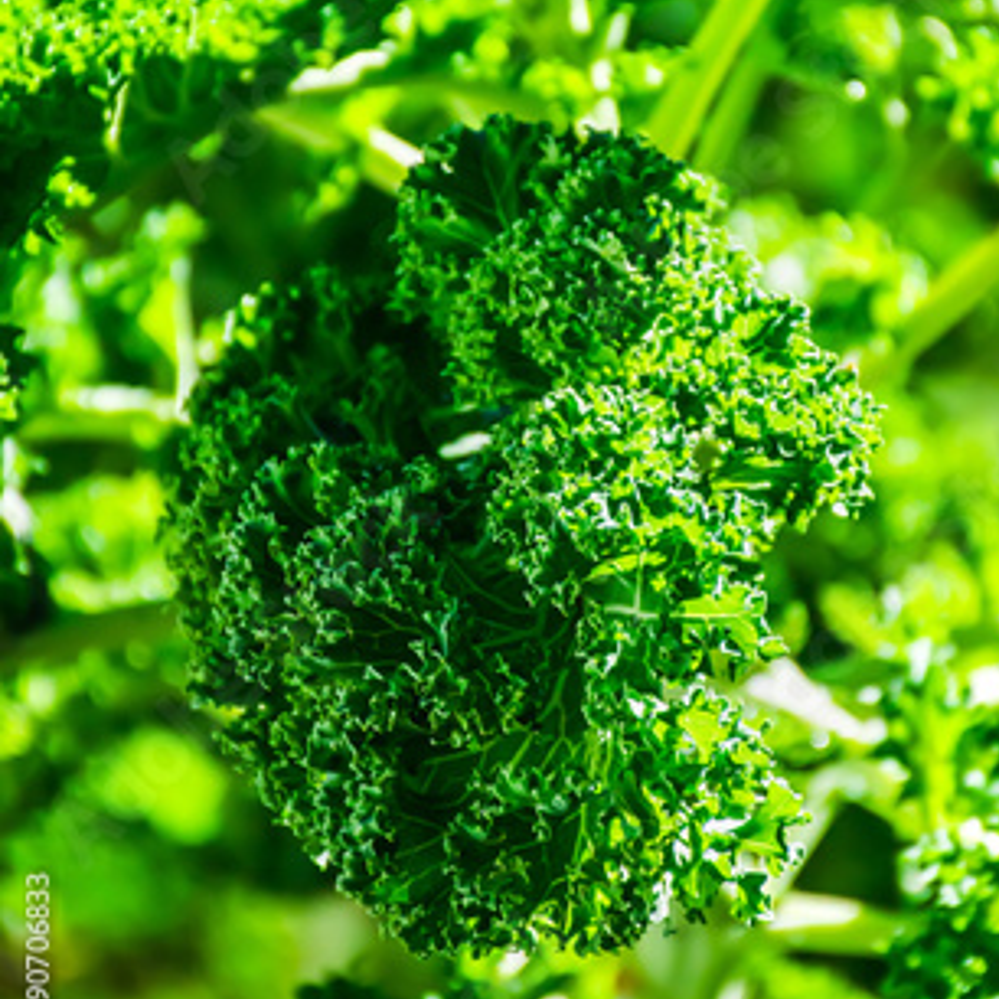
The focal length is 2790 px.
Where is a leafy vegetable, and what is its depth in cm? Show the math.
Pixel: (510, 543)
Edge pixels: (471, 941), (556, 138)
Size in the image = √((556 - 471)² + (941 - 138)²) = 807 px
Actual size ≈ 20.0 cm
Depth = focal length × actual size / size in the image = 2790 × 20.0 / 807 = 69.1 cm
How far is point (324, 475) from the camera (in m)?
0.714
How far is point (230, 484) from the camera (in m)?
0.741
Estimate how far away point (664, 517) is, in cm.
66.8
